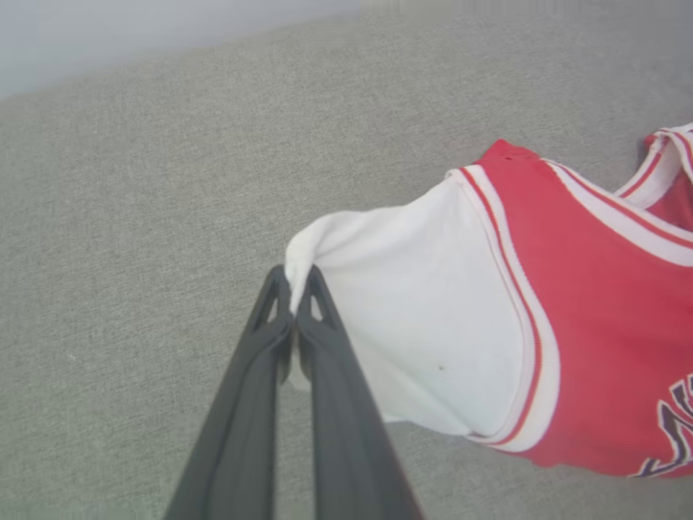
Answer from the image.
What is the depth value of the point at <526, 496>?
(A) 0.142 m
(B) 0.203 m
(B)
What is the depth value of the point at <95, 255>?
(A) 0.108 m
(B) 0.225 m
(B)
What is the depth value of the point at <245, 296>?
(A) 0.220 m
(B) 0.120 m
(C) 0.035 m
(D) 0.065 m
(A)
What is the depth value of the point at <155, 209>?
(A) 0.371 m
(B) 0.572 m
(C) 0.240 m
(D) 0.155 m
(C)
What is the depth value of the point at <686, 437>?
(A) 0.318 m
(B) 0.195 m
(B)
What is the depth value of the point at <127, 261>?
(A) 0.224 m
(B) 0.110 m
(A)
